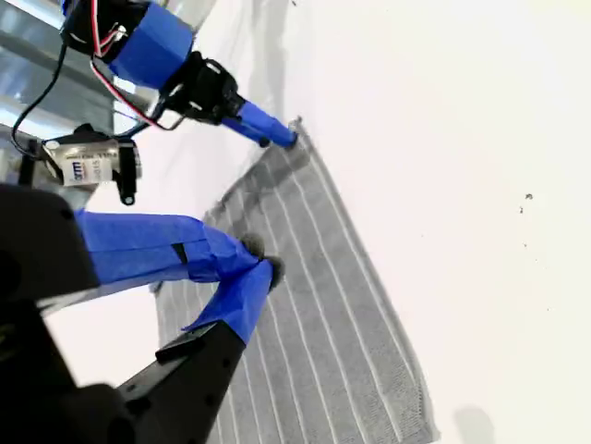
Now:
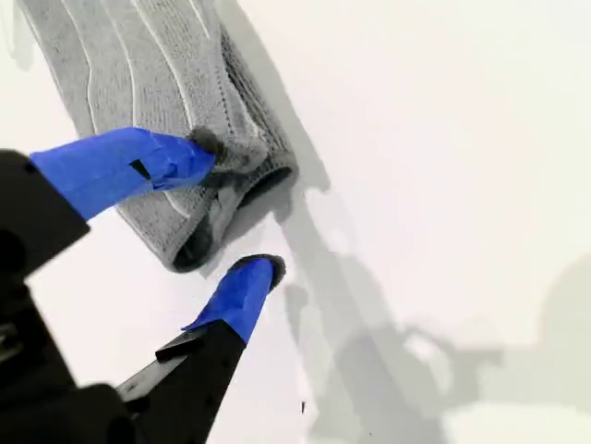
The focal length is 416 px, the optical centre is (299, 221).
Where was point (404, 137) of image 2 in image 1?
[409, 300]
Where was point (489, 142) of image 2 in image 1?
[452, 309]
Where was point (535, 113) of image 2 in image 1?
[472, 297]
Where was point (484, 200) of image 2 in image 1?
[449, 339]
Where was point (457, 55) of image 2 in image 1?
[437, 263]
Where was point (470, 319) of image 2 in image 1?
[441, 411]
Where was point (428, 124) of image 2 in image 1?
[422, 295]
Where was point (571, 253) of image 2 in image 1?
[491, 373]
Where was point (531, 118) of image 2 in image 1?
[471, 299]
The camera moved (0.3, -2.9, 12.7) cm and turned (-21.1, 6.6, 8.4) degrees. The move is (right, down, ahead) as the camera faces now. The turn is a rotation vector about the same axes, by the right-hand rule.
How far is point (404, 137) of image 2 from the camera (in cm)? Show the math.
Same point in image 1: (409, 300)
Lens distortion: small
Without the rotation = (409, 300) rotated by (21.1, -6.6, -8.4) degrees = (358, 132)
Shift in x = 358 - 404 = -46 px
Pixels from centre = 358 - 299 = 59 px
Depth = (focal length · move right - pixels from centre · move ahead) / shift = (416 · 0.3 - 59 · 12.7) / (-46) = (124.8 - 749.3) / (-46) = -624.5 / (-46) = 13.6 cm
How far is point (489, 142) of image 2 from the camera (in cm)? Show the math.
Same point in image 1: (452, 309)
Lens distortion: small
Without the rotation = (452, 309) rotated by (21.1, -6.6, -8.4) degrees = (399, 135)
Shift in x = 399 - 489 = -90 px
Pixels from centre = 399 - 299 = 100 px
Depth = (focal length · move right - pixels from centre · move ahead) / shift = (416 · 0.3 - 100 · 12.7) / (-90) = (124.8 - 1270) / (-90) = -1145.2 / (-90) = 12.7 cm
